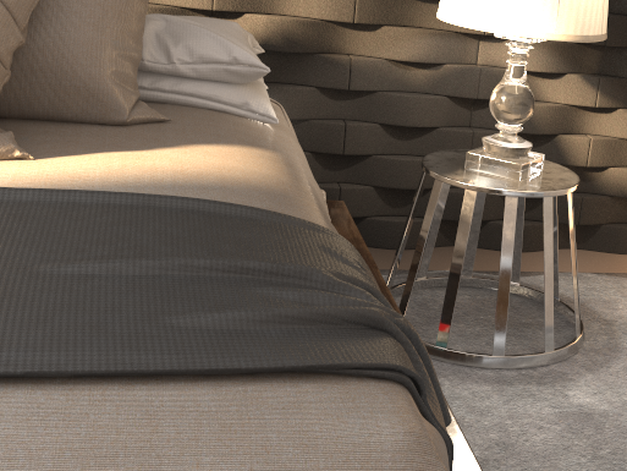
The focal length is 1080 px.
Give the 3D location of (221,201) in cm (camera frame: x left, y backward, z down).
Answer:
(16, -204, -6)

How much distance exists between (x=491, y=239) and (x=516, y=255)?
0.51ft

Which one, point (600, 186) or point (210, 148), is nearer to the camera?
point (210, 148)

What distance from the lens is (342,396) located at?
54.8 inches

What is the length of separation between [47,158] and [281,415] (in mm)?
1015

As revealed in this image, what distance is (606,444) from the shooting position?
2.48 m

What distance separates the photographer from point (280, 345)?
145cm

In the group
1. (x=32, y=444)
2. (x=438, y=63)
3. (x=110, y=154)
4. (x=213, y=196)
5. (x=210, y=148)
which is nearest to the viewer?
(x=32, y=444)

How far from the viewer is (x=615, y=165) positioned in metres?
3.44

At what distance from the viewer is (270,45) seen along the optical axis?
3.16 meters

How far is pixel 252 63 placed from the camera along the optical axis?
2.70m

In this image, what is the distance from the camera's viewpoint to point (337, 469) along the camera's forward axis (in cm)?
128

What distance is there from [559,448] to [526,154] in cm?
85

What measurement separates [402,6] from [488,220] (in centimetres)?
75

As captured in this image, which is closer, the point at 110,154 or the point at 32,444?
the point at 32,444

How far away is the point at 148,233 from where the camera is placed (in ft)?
5.76

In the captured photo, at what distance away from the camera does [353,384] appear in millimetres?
1427

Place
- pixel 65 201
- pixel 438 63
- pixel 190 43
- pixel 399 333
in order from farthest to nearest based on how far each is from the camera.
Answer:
1. pixel 438 63
2. pixel 190 43
3. pixel 65 201
4. pixel 399 333

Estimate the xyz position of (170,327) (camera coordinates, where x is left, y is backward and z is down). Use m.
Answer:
(0.18, -1.46, 0.12)

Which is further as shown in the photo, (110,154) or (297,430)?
(110,154)

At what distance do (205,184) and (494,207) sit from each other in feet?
5.00

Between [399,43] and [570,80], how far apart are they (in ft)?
1.87

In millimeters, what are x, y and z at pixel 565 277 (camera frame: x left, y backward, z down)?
(-845, -3573, 144)
